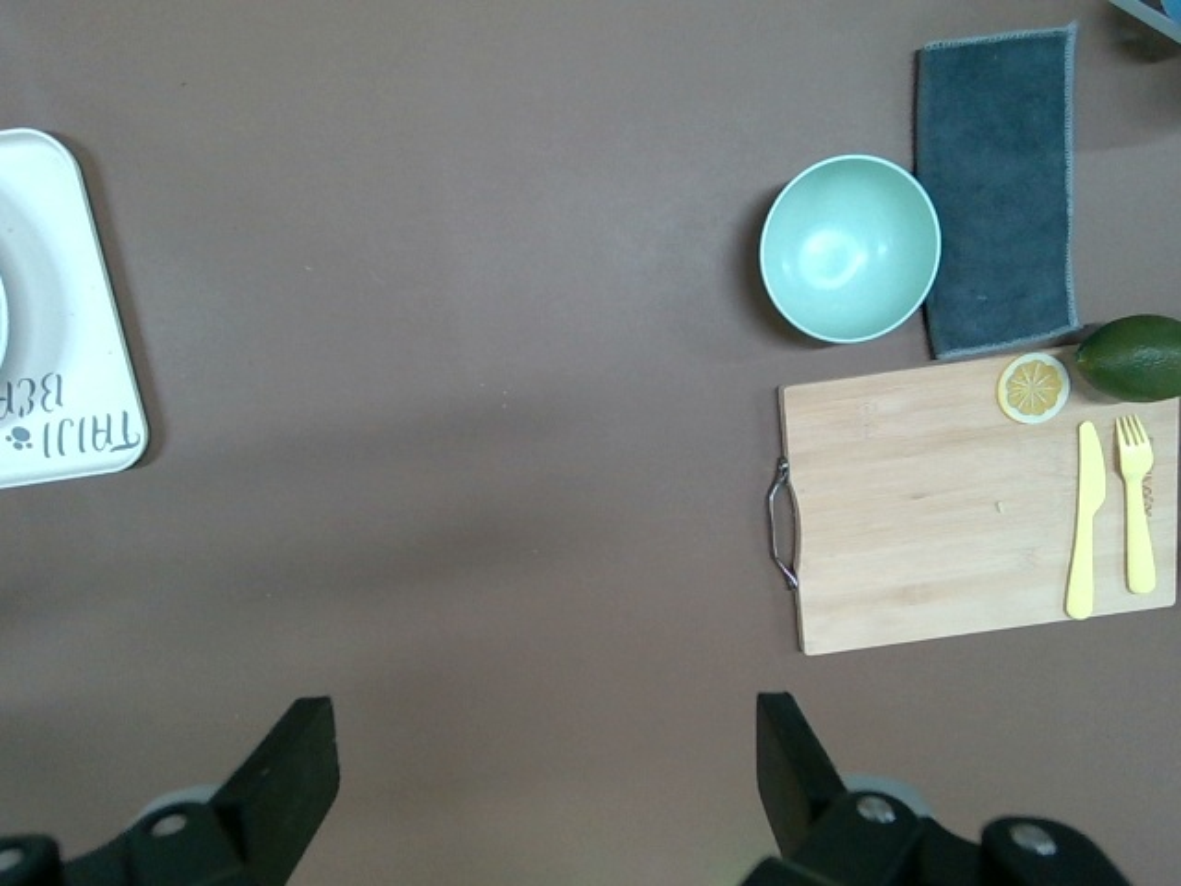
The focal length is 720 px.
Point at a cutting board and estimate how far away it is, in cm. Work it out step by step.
Location: (936, 502)
Endpoints: (967, 361), (1003, 628)
Apparent size = sqrt((1003 - 967)^2 + (628 - 361)^2) = 269 px
Real size: about 23.8 cm
Depth = focal length * real size / apparent size = 720 * 23.8 / 269 = 63.7 cm
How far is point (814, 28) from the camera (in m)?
0.539
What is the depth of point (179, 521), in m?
0.597
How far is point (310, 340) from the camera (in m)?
0.573
